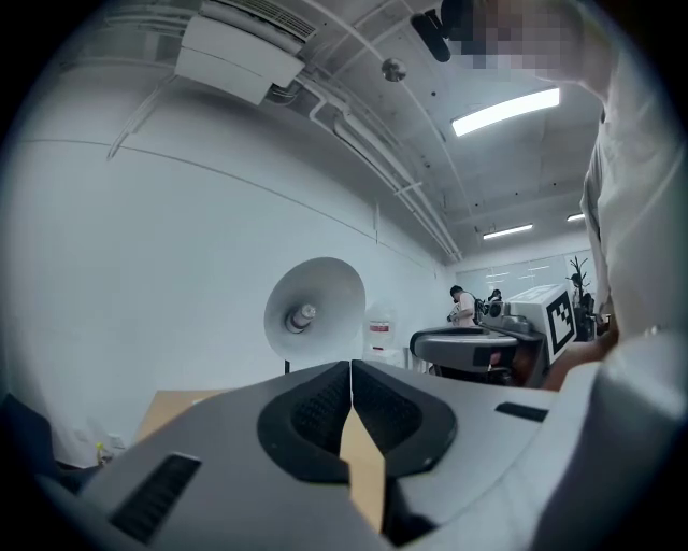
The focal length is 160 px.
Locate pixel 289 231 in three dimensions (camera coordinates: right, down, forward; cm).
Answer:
(-42.6, -34.7, 117.2)

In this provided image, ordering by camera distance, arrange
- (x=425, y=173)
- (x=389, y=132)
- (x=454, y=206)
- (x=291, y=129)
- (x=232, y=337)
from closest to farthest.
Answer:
(x=232, y=337)
(x=291, y=129)
(x=389, y=132)
(x=425, y=173)
(x=454, y=206)

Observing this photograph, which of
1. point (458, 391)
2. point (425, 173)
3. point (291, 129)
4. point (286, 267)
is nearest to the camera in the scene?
point (458, 391)

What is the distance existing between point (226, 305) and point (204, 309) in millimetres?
124

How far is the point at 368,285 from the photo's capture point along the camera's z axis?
1731mm

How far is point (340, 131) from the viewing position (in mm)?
1129

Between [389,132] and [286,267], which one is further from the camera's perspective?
[389,132]

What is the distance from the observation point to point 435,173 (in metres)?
2.575

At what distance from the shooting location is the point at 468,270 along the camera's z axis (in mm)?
4018

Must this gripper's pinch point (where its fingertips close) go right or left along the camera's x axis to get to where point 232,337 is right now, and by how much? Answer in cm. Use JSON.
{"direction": "left", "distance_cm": 66.8}

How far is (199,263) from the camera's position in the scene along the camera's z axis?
73.2 centimetres

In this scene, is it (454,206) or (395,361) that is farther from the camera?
(454,206)

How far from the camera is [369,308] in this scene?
165.4 cm

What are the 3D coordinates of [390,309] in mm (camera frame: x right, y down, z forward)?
(442, 314, 1552)

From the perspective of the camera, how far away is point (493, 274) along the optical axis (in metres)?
3.529

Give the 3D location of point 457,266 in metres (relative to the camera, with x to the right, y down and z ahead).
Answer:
(3.284, -0.330, 4.237)

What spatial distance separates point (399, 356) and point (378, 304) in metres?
0.571

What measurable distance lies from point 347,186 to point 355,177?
310 mm

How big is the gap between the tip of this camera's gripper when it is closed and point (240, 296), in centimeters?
100.3

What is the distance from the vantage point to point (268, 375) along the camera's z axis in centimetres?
90.1

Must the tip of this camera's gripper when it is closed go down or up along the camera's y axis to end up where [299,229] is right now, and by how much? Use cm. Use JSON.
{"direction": "up", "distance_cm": 43.3}

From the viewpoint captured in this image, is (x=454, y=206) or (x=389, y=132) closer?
(x=389, y=132)

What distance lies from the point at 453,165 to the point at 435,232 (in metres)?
1.394

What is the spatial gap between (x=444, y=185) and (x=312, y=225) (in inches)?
123.95

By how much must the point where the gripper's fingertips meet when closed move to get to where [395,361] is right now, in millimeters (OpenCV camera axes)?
(458, 739, 1297)

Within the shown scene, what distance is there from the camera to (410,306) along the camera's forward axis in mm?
2386

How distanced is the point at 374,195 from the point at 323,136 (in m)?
1.044
